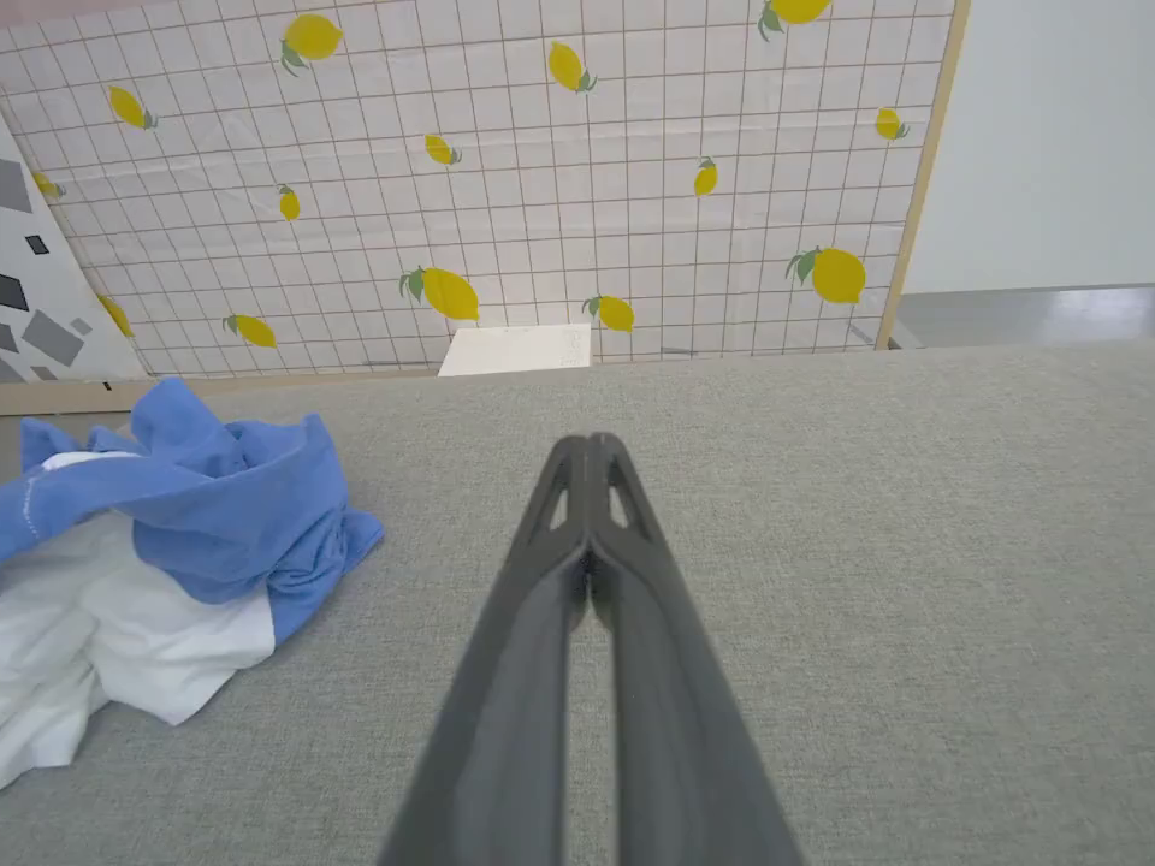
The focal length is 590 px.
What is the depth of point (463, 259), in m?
0.897
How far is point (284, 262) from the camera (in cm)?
91.4
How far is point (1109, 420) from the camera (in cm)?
32.9
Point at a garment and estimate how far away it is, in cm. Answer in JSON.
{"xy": [117, 585], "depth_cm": 21.6}
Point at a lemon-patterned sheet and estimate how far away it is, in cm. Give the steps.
Position in the image: (353, 178)
Opposite edges: (36, 187), (912, 187)
Span in pixels = 912 - 36 = 876 px
Actual span ≈ 126.2 cm
Depth = focal length × actual span / span in pixels = 590 × 126.2 / 876 = 85.0 cm
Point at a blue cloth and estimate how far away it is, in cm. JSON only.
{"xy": [229, 488], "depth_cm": 20.3}
